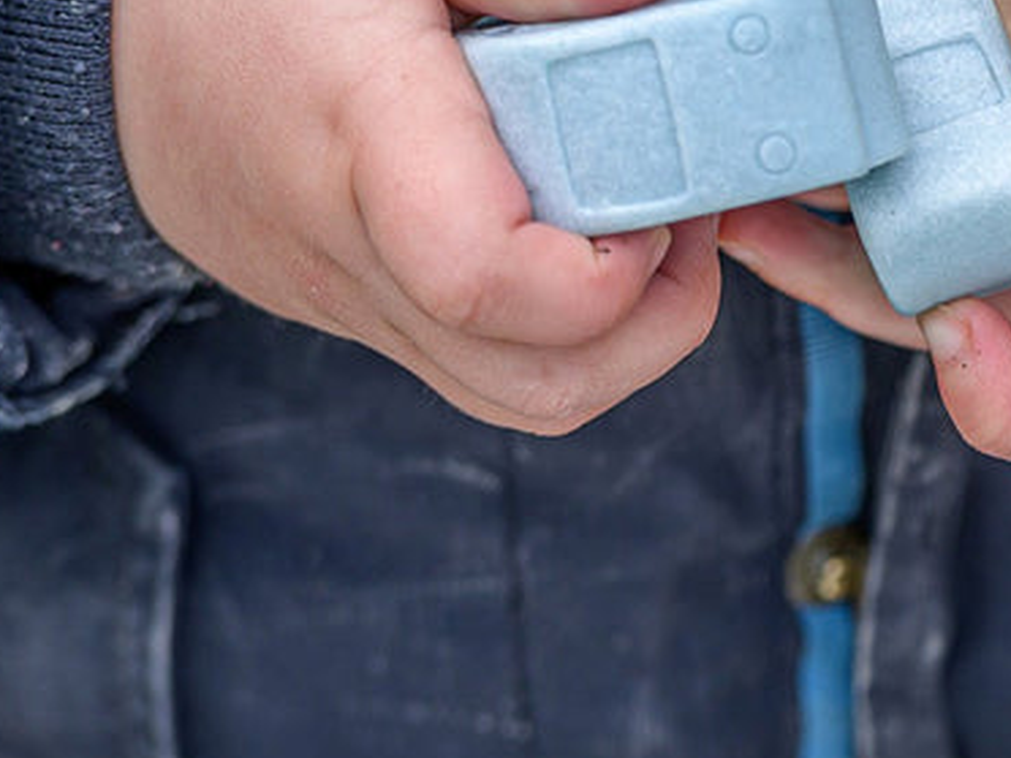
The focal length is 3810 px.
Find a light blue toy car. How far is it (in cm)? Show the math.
Location: (697, 91)
Endpoints: (501, 134), (881, 52)
Apparent size = sqrt((881 - 501)**2 + (134 - 52)**2) = 389 px
Real size ~ 4.8 cm
Depth = focal length * real size / apparent size = 3810 * 4.8 / 389 = 47.0 cm
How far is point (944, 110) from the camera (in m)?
0.499
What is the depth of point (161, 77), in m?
0.507
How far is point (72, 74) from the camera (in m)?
0.518
